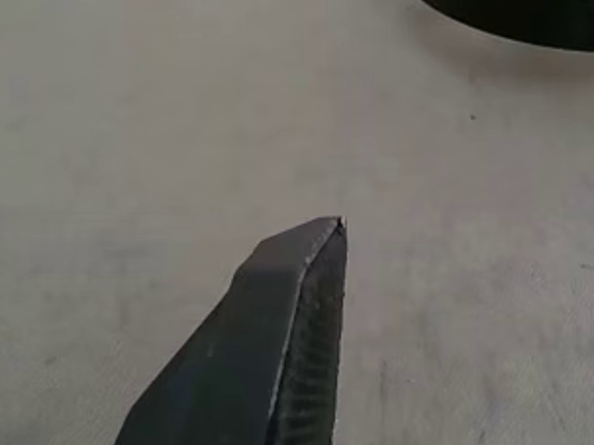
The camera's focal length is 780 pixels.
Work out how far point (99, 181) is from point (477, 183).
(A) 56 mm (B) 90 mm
B
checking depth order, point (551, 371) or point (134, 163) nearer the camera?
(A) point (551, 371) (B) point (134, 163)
A
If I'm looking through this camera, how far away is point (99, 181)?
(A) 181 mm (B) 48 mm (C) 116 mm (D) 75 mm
A
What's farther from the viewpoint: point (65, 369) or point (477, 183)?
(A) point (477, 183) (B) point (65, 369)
A
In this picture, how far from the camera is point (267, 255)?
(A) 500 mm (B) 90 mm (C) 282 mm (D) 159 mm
B
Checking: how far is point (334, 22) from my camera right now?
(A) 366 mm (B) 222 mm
B
